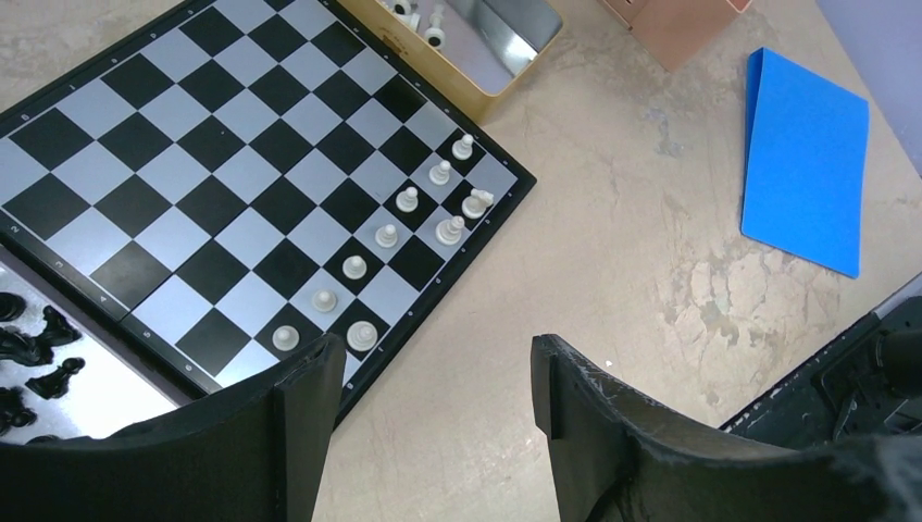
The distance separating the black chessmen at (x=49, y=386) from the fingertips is 26 cm.
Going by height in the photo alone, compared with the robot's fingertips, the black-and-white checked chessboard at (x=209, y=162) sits higher.
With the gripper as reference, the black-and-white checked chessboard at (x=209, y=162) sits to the left.
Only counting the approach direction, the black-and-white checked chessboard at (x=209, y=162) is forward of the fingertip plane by 18 cm.
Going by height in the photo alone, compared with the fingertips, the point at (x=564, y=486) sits lower.
